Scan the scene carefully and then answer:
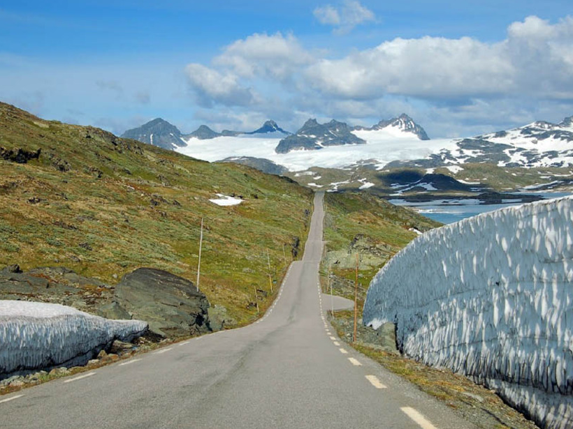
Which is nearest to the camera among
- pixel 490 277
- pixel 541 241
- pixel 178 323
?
pixel 541 241

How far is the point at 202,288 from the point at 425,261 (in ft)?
155

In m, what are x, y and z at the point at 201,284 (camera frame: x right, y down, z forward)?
(-9.44, 7.87, 64.43)

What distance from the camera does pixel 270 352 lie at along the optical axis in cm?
1942

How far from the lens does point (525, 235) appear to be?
1037cm

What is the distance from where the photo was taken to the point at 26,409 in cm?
917

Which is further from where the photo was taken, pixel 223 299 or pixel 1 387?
pixel 223 299

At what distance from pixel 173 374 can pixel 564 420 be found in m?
8.47

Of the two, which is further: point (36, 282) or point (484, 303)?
point (36, 282)

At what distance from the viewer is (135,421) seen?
795cm

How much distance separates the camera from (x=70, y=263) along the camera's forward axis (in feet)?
187

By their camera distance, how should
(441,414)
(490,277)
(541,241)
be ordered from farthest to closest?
(490,277) > (541,241) > (441,414)

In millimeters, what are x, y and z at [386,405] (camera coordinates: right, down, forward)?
(1543, 2963, 8845)

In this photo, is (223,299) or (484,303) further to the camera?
(223,299)

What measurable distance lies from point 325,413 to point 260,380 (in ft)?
12.8

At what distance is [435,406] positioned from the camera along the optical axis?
8954 mm

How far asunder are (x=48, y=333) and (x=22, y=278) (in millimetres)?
25575

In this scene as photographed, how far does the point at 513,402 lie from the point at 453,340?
4.57 metres

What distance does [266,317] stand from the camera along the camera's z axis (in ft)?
189

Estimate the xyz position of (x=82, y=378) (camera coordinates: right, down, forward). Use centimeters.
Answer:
(-463, 374, 1329)

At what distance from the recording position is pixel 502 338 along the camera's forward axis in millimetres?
11269

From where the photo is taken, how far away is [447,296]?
623 inches

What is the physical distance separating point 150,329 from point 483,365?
20.2 m
